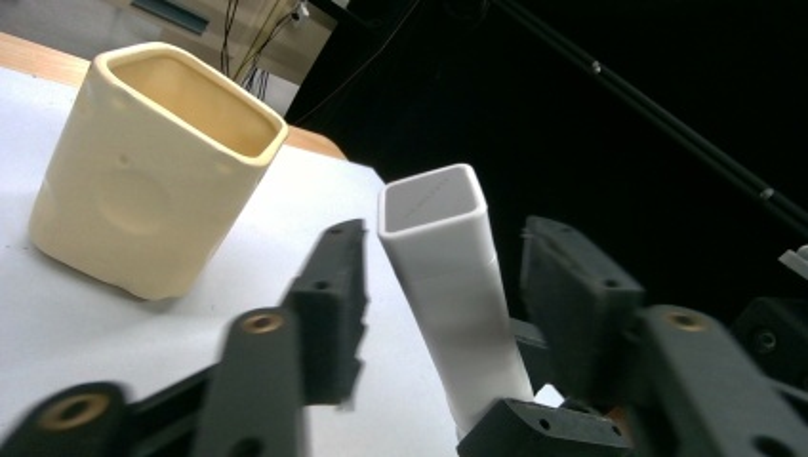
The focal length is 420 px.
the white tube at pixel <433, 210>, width about 19 mm
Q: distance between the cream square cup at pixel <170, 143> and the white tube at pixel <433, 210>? about 151 mm
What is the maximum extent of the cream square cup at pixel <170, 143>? about 130 mm
